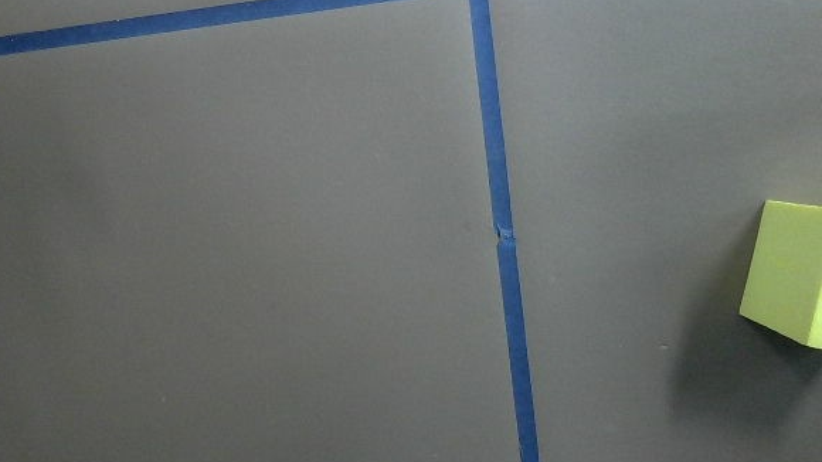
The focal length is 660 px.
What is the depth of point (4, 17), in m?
0.352
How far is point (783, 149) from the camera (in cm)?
34.2
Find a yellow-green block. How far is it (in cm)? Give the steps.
Location: (783, 296)
Edge pixels: (780, 201), (780, 332)
Span in pixels = 332 − 201 = 131 px
True span ≈ 6.6 cm
Depth = focal length × true span ÷ span in pixels = 660 × 6.6 ÷ 131 = 33.3 cm
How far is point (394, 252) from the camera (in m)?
0.354
